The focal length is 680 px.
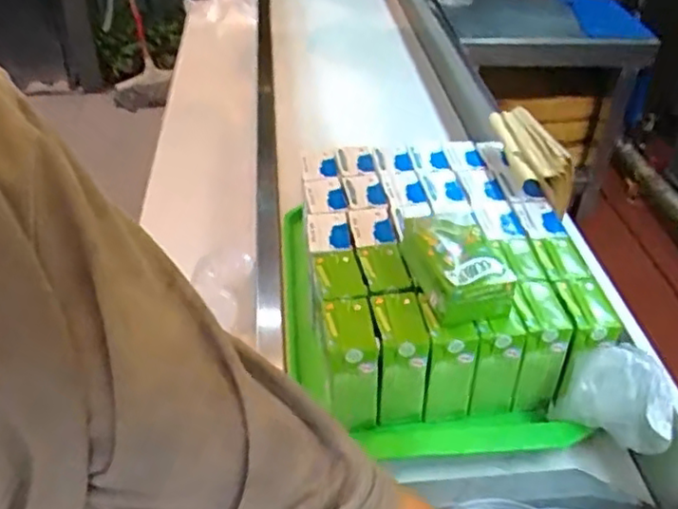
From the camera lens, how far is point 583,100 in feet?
4.319

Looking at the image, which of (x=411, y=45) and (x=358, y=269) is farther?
(x=411, y=45)

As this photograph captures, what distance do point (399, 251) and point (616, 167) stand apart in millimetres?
1626

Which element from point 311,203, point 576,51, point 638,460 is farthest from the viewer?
point 576,51

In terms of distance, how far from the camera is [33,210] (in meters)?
0.219

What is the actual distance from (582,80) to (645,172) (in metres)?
0.877

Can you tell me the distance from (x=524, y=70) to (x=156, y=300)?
119.1 centimetres

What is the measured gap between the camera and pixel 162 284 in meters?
0.268

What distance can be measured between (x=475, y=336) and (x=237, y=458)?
0.354 metres

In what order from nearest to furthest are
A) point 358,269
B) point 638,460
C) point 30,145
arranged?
point 30,145 < point 638,460 < point 358,269

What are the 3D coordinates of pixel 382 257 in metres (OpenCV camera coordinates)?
(0.041, 0.003, 0.637)

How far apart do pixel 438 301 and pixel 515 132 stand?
0.279 metres

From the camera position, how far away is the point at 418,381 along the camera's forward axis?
1.848 ft

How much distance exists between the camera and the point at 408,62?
1430 millimetres

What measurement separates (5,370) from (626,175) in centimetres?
207.7

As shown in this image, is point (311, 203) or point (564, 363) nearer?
point (564, 363)

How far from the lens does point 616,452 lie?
0.564 metres

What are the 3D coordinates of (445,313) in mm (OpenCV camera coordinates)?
(89, 50, 564)

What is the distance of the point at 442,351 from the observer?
540mm

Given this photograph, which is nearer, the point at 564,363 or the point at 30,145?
the point at 30,145

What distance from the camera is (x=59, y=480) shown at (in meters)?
0.253

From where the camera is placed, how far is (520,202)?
28.19 inches

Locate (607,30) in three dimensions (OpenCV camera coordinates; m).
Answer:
(0.504, -0.420, 1.269)
